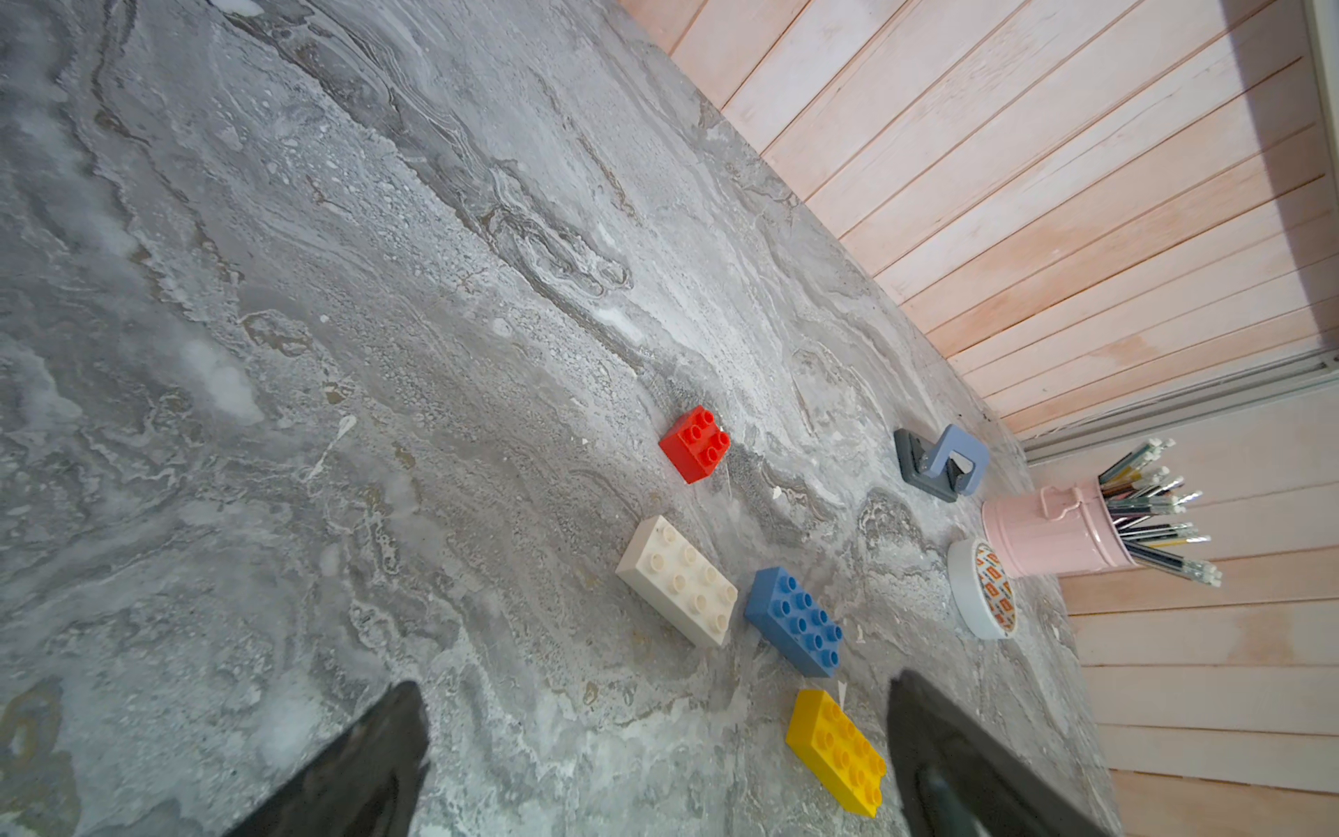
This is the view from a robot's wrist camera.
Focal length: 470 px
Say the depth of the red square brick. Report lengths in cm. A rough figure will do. 28 cm
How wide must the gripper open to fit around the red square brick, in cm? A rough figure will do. 4 cm
